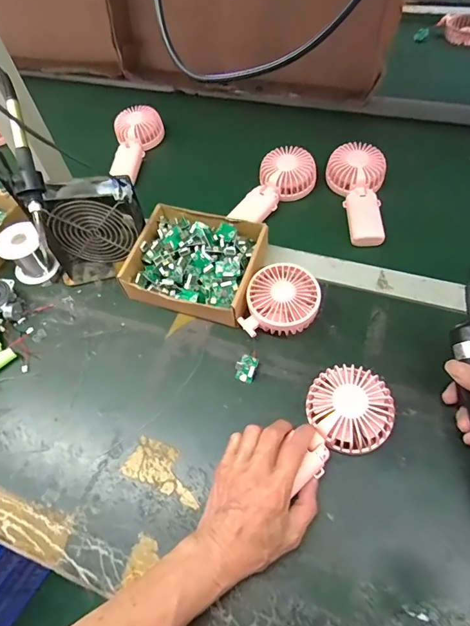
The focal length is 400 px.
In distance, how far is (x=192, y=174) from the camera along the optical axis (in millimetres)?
1004

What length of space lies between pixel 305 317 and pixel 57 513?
33.6 cm

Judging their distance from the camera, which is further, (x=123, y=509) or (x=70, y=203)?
(x=70, y=203)

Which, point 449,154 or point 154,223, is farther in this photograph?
point 449,154

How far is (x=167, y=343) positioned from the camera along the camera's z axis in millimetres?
511

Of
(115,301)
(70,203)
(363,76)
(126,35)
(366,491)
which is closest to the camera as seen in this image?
(366,491)

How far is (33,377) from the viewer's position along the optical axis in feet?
1.65

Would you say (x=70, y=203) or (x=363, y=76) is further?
(x=363, y=76)

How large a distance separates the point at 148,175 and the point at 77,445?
0.74 meters

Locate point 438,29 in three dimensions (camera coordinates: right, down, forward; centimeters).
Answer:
(42.2, -59.0, 80.9)

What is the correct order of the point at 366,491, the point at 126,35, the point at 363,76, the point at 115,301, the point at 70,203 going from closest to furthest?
the point at 366,491
the point at 70,203
the point at 115,301
the point at 363,76
the point at 126,35

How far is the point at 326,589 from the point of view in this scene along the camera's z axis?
1.254 ft

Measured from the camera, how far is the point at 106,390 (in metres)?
0.49

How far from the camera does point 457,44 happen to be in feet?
2.65

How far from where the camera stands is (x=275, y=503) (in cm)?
36.5

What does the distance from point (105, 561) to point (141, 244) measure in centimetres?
35.8

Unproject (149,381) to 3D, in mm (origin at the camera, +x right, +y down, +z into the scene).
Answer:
(-104, 81, 490)

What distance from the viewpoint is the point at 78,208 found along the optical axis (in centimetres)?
49.5

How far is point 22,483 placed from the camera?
0.44 metres

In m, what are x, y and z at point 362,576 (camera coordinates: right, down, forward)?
(0.117, 0.241, 0.387)

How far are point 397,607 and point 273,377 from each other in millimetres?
233

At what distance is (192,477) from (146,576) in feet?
0.35
